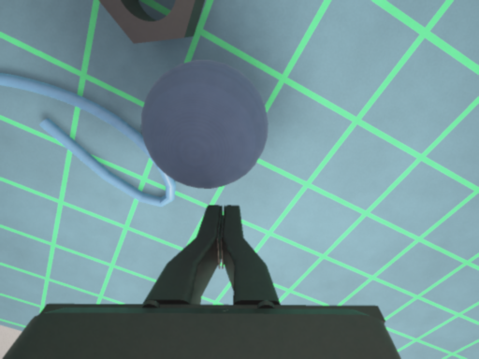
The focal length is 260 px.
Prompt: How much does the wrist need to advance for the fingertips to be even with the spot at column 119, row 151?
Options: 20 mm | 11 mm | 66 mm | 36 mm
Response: 36 mm

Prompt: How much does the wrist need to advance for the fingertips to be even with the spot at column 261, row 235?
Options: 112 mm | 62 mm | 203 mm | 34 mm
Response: 34 mm

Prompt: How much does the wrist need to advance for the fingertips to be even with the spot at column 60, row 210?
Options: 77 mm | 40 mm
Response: 40 mm

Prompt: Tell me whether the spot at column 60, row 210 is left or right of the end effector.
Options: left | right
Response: left

